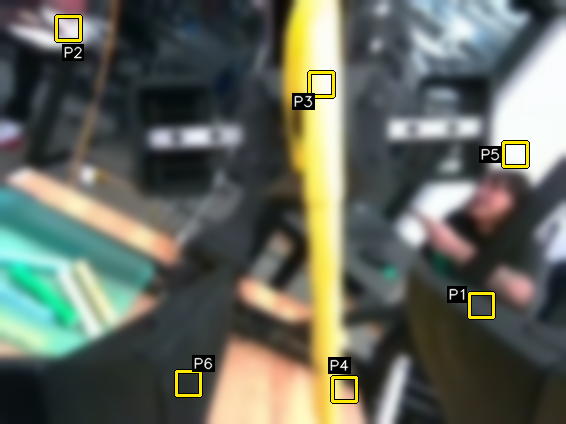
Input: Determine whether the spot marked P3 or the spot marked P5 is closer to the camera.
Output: The spot marked P3.
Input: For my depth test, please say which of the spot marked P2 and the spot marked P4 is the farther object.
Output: The spot marked P2.
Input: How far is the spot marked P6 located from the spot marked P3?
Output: 8.9 cm.
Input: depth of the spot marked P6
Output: 7.1 cm.
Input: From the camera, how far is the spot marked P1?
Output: 7.5 cm.
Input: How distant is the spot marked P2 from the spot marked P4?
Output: 210.4 cm.
